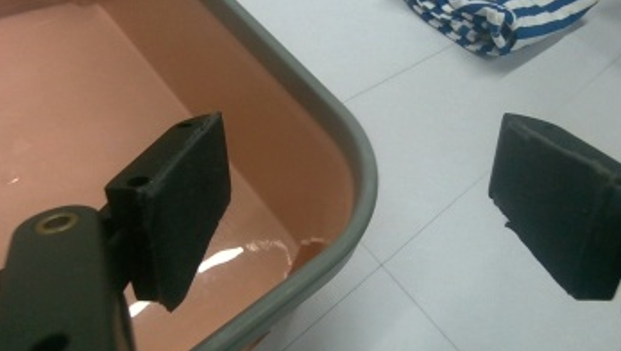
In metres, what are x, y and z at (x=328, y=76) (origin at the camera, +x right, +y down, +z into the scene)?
(0.012, -0.067, 0.261)

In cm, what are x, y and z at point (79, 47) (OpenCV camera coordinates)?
(-13.9, -7.7, 24.2)

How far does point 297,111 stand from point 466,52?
0.702 ft

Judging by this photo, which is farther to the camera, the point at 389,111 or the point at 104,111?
the point at 389,111

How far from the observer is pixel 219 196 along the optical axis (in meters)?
0.106

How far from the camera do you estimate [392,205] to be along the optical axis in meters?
0.213

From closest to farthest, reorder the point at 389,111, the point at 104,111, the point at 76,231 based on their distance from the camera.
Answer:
the point at 76,231 → the point at 104,111 → the point at 389,111

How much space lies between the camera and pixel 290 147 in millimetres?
155

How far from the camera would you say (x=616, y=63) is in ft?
1.057

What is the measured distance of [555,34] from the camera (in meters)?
0.331

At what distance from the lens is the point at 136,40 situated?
9.39 inches

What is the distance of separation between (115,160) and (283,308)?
151mm

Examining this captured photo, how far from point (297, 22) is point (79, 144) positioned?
16.7cm

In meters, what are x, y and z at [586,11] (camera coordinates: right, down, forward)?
(0.249, -0.148, 0.333)

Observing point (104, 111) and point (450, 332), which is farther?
point (104, 111)

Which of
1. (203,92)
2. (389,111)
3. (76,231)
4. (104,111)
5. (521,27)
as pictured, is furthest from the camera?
(521,27)

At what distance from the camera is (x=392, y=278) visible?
19.0 centimetres

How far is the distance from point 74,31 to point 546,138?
0.886ft

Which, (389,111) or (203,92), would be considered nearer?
(203,92)

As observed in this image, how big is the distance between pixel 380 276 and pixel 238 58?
12.0cm

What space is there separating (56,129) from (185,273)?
0.166 metres

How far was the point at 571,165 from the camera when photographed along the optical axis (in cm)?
7.7

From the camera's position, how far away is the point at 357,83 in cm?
26.0
